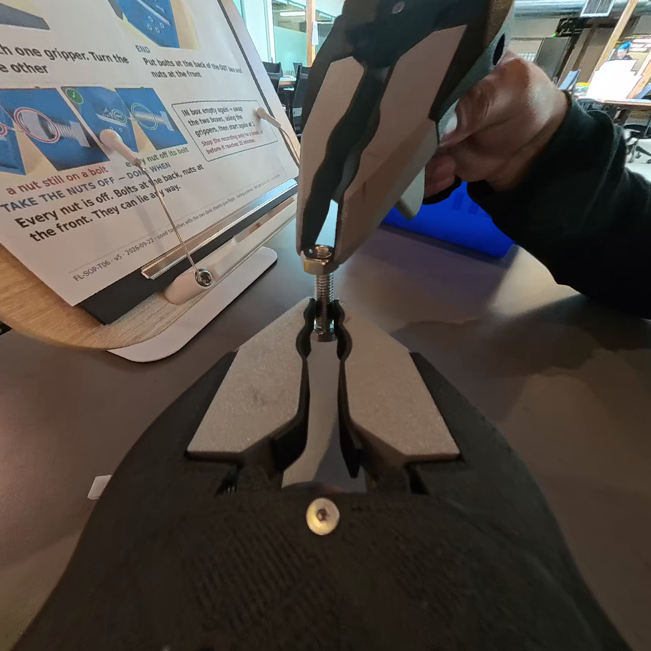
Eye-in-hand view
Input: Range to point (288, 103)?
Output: 3.348 metres
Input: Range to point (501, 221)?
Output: 0.244 metres
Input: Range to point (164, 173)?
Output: 0.183 metres
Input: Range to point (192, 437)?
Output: 0.068 metres
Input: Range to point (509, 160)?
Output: 0.197 metres
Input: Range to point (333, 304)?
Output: 0.127 metres
